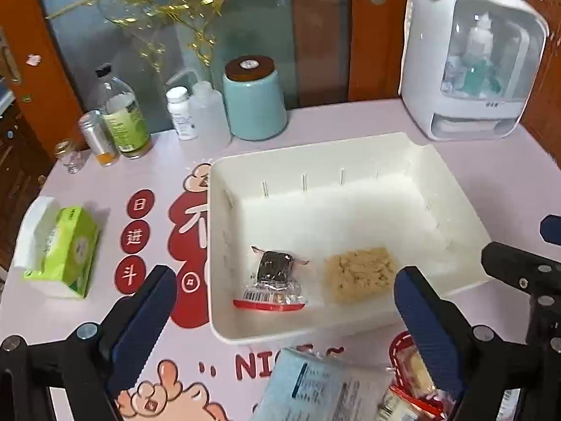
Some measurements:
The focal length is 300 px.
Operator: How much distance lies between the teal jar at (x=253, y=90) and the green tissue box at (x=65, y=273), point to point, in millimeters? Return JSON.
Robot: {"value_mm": 406}
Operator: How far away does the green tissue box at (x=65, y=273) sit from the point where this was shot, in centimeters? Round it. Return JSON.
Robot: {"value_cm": 32}
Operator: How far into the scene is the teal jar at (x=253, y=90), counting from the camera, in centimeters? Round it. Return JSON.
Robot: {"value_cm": 48}
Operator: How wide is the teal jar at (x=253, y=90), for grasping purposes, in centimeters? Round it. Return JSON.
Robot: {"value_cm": 10}
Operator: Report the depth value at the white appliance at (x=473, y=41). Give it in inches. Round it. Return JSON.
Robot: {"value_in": 16}
